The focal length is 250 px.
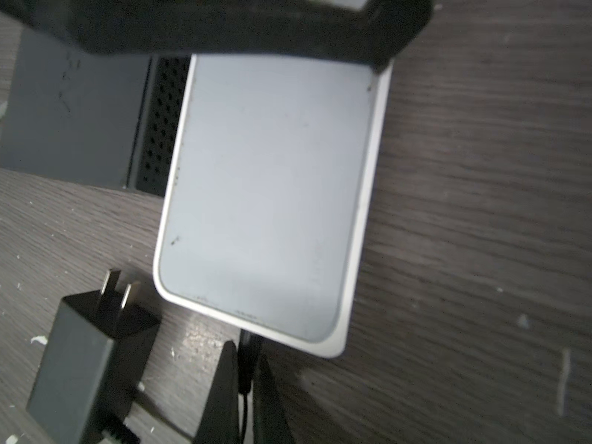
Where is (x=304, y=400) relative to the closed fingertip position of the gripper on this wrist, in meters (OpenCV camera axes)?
(0.018, 0.009, -0.001)

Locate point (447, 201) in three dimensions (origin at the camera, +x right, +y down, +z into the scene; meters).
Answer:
(0.047, -0.006, 0.088)

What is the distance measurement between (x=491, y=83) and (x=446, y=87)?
12mm

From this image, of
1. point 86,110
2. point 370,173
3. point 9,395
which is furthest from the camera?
point 9,395

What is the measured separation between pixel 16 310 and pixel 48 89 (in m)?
0.129

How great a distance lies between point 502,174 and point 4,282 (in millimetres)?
262

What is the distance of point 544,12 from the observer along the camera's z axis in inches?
3.48

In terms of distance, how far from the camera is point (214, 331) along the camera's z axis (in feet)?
0.331

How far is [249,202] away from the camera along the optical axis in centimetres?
8.0

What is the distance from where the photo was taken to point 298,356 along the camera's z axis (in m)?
0.093

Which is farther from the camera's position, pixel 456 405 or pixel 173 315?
pixel 173 315

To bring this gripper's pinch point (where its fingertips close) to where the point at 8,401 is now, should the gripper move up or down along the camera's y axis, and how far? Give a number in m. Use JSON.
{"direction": "down", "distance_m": 0.053}

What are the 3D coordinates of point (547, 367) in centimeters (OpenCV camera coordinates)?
(6.8, 3.7, 7.9)

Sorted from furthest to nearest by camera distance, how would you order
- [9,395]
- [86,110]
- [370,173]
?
[9,395] > [86,110] > [370,173]

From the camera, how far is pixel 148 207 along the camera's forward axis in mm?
114

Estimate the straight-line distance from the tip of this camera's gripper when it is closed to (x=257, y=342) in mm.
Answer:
17

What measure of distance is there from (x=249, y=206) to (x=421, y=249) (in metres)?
0.058

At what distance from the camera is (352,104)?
0.250 feet

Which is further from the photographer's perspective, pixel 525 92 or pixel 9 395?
pixel 9 395

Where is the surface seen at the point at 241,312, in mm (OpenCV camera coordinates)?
(-17, 27, 76)

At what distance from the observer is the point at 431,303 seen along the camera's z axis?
86mm

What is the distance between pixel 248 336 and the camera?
8.2 centimetres

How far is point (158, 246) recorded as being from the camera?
8.4cm

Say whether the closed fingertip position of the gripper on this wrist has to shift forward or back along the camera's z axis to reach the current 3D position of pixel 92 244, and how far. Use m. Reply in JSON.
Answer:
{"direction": "forward", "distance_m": 0.028}

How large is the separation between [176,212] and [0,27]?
24.4 centimetres

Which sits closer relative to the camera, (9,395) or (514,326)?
(514,326)

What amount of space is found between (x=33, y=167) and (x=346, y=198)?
144 millimetres
